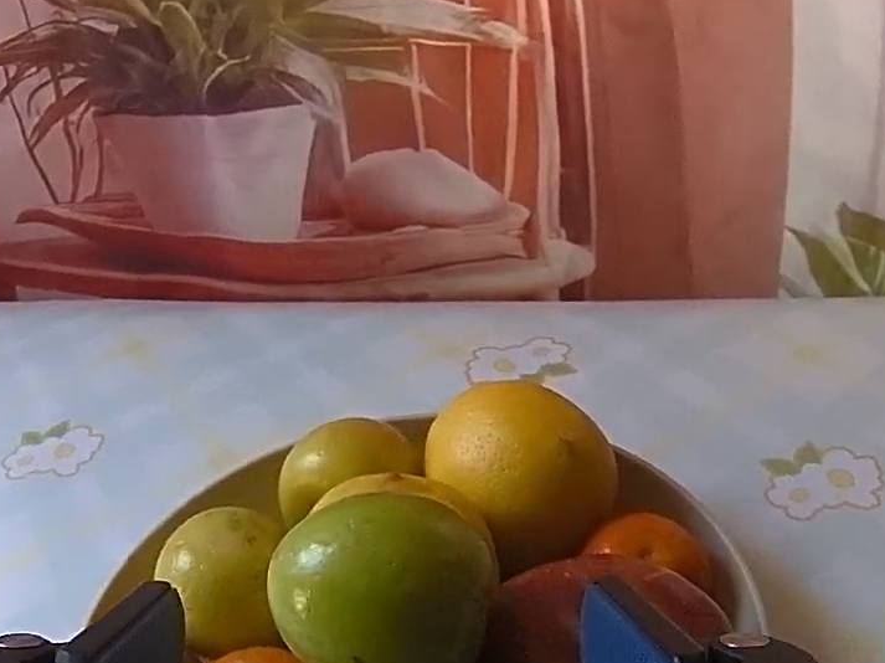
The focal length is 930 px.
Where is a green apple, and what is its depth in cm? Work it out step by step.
Location: (384, 597)
Endpoints: (279, 543), (487, 623)
Size in pixels = √((487 - 279)² + (623 - 543)²) = 223 px
Physical size ≈ 4.8 cm
Depth = focal length · physical size / size in pixels = 930 · 4.8 / 223 = 20.0 cm
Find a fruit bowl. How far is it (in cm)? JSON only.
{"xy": [725, 566], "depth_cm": 24.2}
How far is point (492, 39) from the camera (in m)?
0.442
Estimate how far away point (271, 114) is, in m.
0.492
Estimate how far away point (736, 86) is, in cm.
43.5
